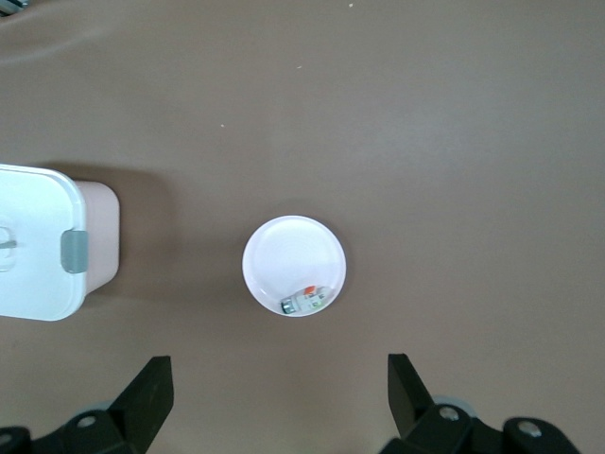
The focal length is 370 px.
camera to pixel [591, 409] distance pls
Roughly is fine. approximately 0.64 meters
What's the camera depth reading for pixel [311, 422]? Roughly is fine. approximately 0.71 meters
Camera-to-pixel [426, 82] range? Roughly is fine. approximately 0.60 meters
